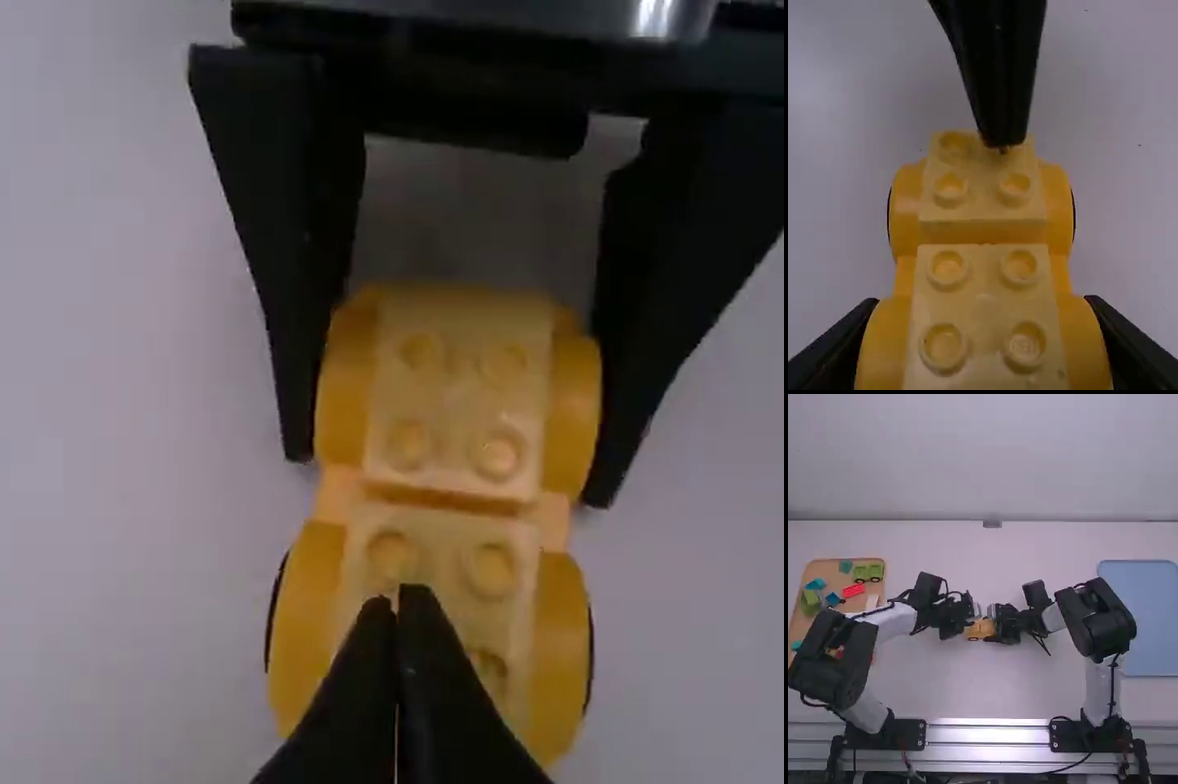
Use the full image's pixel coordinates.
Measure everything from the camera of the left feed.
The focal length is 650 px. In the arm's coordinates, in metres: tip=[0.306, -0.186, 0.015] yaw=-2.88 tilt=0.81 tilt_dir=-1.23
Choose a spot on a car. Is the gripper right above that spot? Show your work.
Car: pixel (456, 401)
Where the gripper would land: (419, 626)
Error right in the image: about 0.009 m
Error up in the image: about 0.038 m
Image right, in the arm's axes = (cos(yaw), sin(yaw)) = (cos(-2.88), sin(-2.88)) = (-0.966, -0.259)
Image up, in the arm's axes = (-sin(yaw), cos(yaw)) = (0.259, -0.966)
Move = error right * image right + error up * image up = 0.009 * (-0.966, -0.259) + 0.038 * (0.259, -0.966) = (0.001, -0.039) m
Target = tip + move = (0.306, -0.186) + (0.001, -0.039) = (0.307, -0.225) m
Distance to move = sqrt(0.001^2 + (-0.039)^2) = 0.039 m
Lined up (within 0.02 m)? 0.039 >= 0.02, so no
